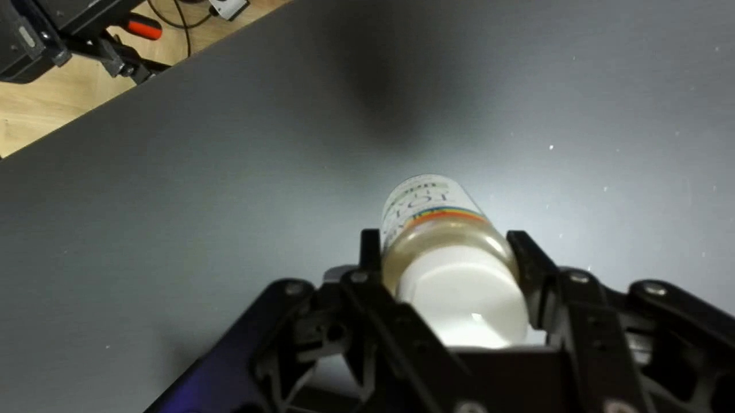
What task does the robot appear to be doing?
Grasping or placing an object
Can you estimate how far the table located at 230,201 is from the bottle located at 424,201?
Approx. 281 mm.
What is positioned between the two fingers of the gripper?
A bottle with a white cap
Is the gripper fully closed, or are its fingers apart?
The gripper's fingers are apart, with an object between them.
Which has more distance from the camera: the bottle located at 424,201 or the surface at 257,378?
The bottle located at 424,201.
